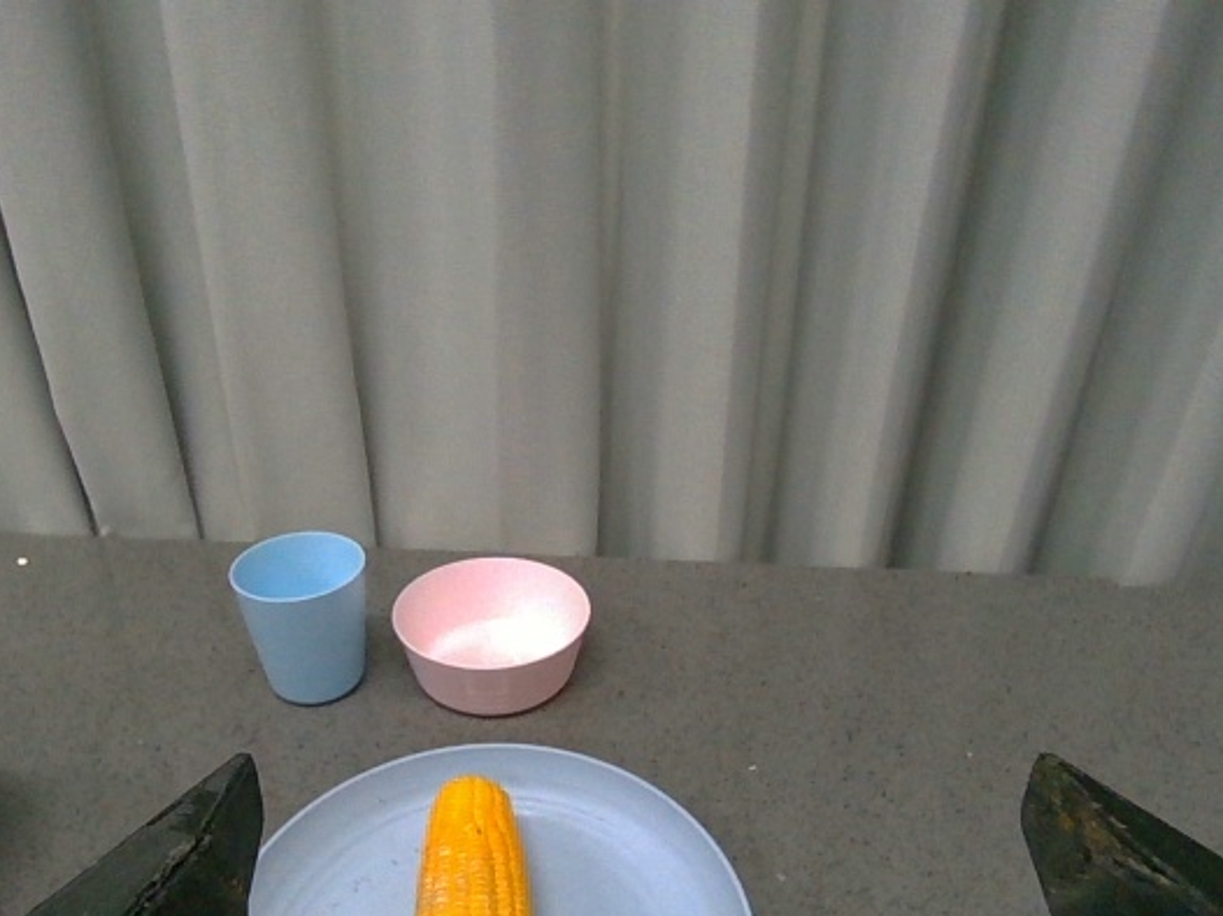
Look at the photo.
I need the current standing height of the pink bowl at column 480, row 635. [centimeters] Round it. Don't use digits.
Four centimetres
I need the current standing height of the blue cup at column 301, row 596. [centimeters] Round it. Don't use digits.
Eight centimetres
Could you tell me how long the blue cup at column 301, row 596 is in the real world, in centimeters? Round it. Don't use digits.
Ten centimetres
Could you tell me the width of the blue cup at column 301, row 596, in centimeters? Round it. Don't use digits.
Seven centimetres
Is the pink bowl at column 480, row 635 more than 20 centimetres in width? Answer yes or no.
No
